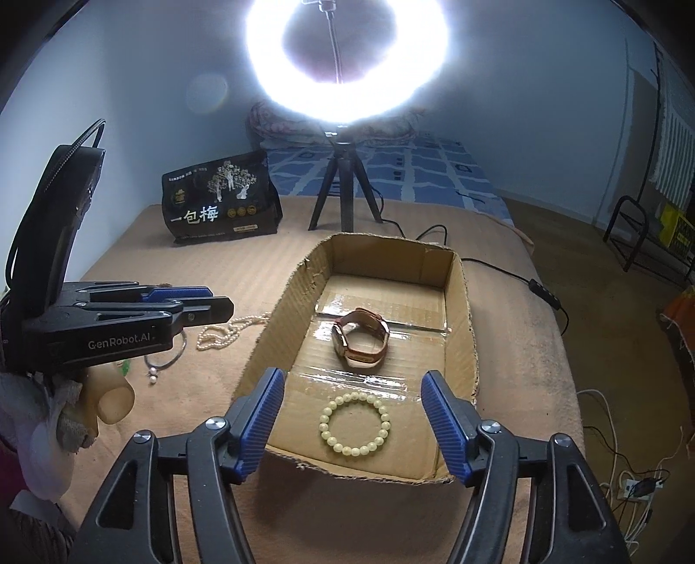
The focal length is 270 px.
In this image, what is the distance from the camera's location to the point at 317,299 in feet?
1.076

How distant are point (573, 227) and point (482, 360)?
1741mm

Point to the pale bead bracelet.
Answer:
[353, 422]

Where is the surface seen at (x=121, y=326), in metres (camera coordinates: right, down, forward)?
(-0.099, 0.011, 0.085)

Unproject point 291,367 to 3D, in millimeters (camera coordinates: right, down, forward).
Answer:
(-59, 68, 265)

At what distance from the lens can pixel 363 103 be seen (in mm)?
276

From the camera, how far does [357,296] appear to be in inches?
12.97

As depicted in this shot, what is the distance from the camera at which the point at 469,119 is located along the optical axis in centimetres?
117.1

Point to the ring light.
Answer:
(347, 56)

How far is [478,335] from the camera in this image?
29.2cm

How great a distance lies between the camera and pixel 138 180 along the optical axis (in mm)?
548

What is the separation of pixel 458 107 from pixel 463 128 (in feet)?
0.444

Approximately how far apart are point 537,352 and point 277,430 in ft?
1.001

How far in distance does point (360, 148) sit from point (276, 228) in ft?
2.395

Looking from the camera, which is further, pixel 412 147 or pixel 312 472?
pixel 412 147

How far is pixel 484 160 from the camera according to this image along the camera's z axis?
1.328m

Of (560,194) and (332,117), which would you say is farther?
(560,194)

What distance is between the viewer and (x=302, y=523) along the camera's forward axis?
0.526 ft

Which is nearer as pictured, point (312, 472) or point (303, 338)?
point (312, 472)
